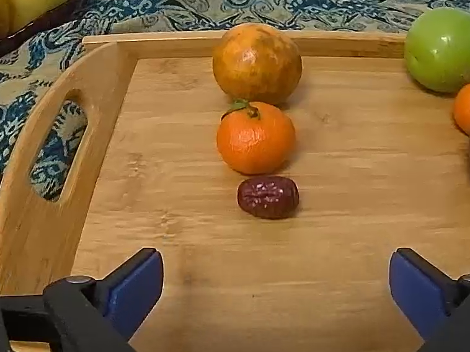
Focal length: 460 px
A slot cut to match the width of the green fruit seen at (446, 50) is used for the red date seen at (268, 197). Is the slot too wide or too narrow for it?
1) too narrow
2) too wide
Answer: 2)
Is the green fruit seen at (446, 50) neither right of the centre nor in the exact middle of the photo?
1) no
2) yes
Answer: 1)
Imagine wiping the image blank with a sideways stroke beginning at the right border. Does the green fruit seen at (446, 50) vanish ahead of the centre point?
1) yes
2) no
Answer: 1)
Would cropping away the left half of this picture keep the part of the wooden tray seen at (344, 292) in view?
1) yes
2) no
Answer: 1)
